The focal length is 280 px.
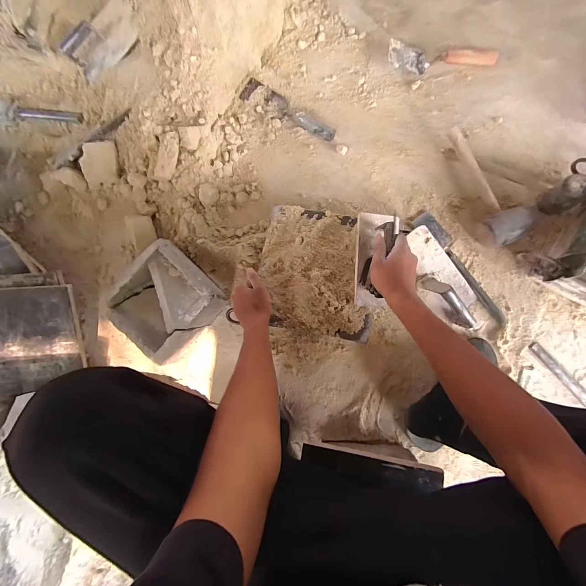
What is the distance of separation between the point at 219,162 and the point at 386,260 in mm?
496

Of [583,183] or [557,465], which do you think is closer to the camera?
[557,465]

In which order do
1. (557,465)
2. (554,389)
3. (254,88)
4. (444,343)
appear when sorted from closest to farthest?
(557,465)
(444,343)
(554,389)
(254,88)

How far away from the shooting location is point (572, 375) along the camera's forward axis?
2.066ft

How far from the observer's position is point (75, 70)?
2.502ft

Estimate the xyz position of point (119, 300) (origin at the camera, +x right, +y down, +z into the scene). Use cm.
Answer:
(-39.1, 1.8, 63.4)

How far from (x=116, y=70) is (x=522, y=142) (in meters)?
1.001

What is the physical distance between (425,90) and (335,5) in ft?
1.104

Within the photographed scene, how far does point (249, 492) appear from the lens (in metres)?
0.247

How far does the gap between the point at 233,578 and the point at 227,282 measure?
0.559 metres

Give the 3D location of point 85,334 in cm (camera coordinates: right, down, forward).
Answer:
(-52.3, 10.5, 71.1)

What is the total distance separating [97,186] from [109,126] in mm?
148

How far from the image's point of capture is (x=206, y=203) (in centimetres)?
69.3

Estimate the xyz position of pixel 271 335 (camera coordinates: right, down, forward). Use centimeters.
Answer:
(-5.1, 10.2, 67.5)

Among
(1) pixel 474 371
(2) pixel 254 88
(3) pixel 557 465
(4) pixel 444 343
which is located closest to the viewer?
(3) pixel 557 465

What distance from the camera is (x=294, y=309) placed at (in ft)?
1.805

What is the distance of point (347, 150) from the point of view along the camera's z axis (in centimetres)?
70.0

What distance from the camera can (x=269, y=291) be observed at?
56.6 centimetres

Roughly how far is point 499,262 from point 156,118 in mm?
859

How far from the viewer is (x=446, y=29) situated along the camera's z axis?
2.366 ft

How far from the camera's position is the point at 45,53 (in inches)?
28.91

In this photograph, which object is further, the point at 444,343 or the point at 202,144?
the point at 202,144

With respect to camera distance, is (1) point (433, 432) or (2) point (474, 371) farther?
(1) point (433, 432)
